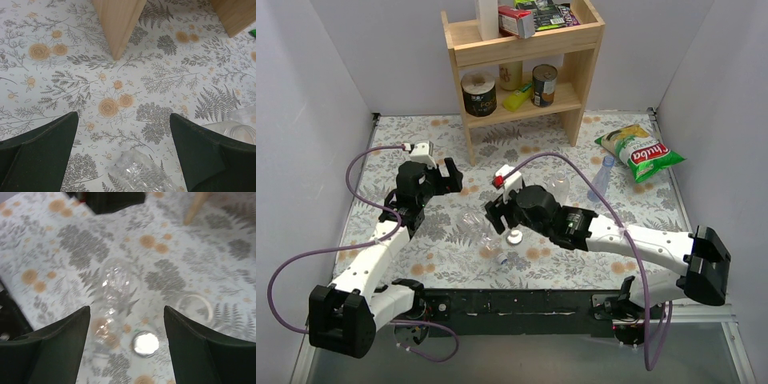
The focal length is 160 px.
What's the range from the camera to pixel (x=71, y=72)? 32.3 centimetres.
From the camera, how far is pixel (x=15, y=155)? 6.7 centimetres.
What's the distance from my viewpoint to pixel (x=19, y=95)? 28.6 centimetres.
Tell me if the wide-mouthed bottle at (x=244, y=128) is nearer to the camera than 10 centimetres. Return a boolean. False
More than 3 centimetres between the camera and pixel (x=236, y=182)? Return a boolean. True
